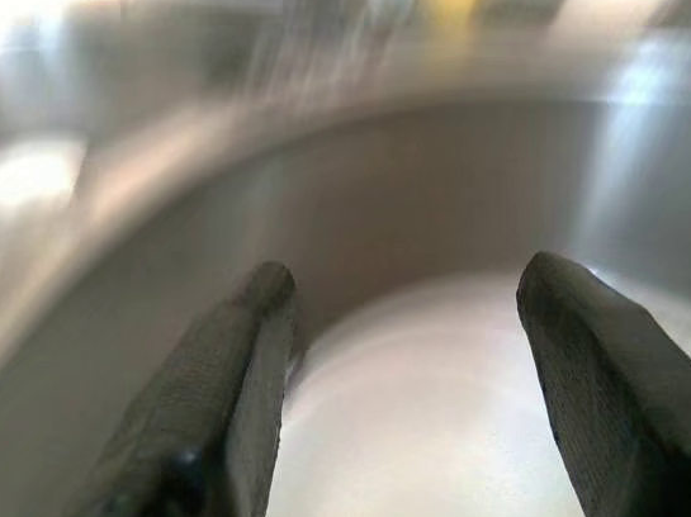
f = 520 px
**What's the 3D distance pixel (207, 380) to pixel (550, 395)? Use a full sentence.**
Pixel (550, 395) lies at a distance from pixel (207, 380) of about 2.3 inches.

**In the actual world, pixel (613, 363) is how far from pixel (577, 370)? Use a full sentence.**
The estimated distance from pixel (577, 370) to pixel (613, 363) is 0.4 inches.

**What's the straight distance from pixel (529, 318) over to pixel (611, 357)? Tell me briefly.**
Straight-line distance, pixel (529, 318) to pixel (611, 357): 1.2 inches.

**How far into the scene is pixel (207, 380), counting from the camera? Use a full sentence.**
Pixel (207, 380) has a depth from the camera of 2.5 inches.

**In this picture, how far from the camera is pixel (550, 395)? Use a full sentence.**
In camera coordinates, pixel (550, 395) has a depth of 3.4 inches.

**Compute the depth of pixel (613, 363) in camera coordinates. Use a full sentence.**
The depth of pixel (613, 363) is 2.5 inches.

